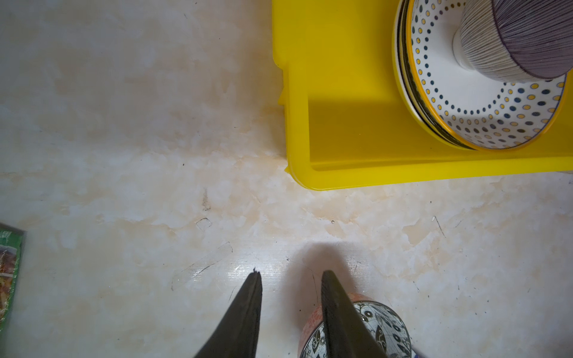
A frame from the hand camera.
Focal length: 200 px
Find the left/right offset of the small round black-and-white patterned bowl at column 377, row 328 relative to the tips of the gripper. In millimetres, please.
96 millimetres to the right.
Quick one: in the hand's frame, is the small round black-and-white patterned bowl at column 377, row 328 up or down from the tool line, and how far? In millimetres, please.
151 millimetres down.
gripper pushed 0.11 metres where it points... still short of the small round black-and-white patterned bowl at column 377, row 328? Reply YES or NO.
NO.
